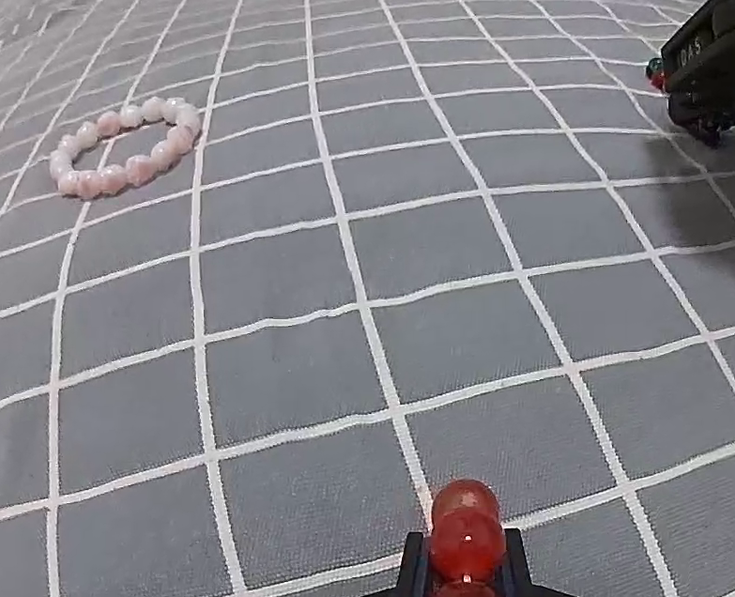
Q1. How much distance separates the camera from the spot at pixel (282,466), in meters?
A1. 0.136 m

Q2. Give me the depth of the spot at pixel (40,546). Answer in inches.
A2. 4.9 in

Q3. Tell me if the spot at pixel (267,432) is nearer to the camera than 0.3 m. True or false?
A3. true

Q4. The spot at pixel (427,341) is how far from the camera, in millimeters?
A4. 158 mm

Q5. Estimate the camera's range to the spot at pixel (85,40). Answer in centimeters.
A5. 38.7 cm

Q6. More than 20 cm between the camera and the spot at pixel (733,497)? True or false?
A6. false

